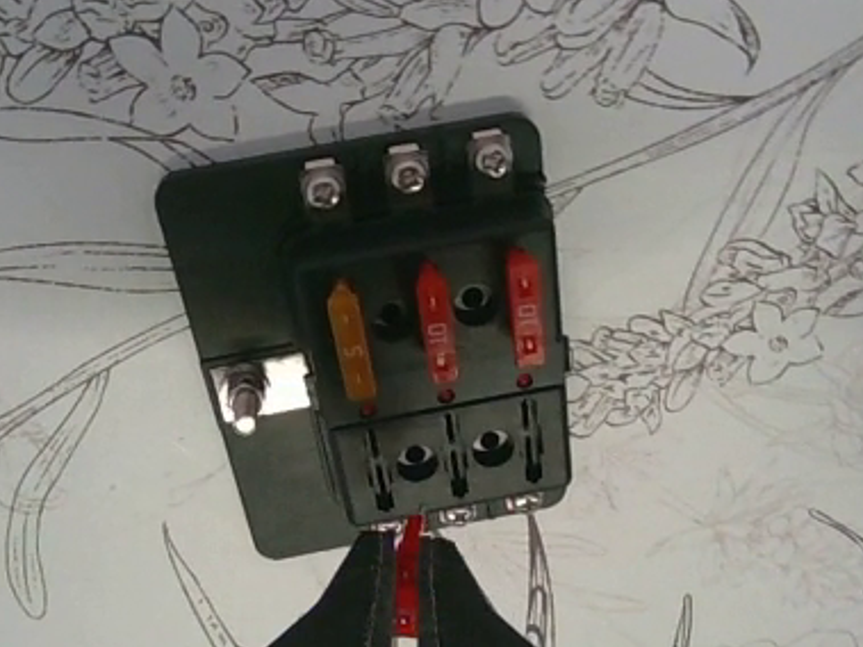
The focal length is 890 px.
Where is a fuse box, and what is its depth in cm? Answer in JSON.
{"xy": [376, 363], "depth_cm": 16.1}
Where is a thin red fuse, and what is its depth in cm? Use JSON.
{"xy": [413, 582], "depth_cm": 12.0}
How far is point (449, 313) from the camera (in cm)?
15.1
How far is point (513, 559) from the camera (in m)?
0.215
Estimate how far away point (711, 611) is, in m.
0.231
